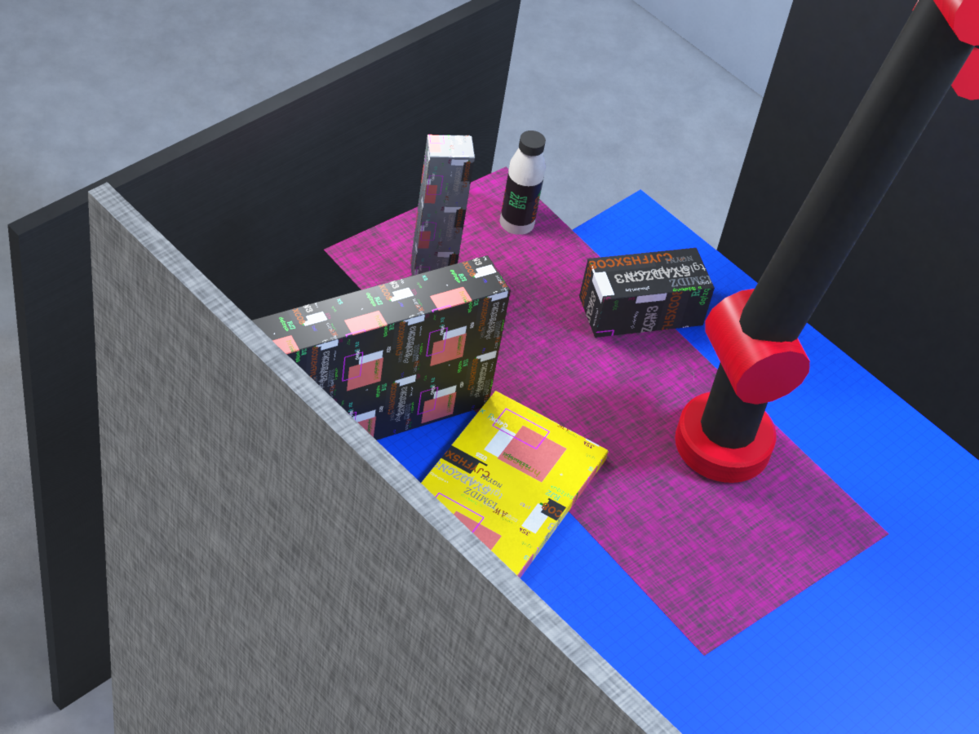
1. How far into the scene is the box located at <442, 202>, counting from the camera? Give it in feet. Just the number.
6.9
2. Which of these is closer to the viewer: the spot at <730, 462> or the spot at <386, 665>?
spot at <386, 665>
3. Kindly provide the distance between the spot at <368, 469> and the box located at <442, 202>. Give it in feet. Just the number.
2.2
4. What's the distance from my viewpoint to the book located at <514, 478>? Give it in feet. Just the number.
6.6
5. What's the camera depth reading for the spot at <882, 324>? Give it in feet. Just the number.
8.2
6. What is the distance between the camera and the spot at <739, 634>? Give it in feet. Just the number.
6.4
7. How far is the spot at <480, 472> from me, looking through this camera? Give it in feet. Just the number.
6.6
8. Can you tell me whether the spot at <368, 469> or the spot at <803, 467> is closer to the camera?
spot at <368, 469>
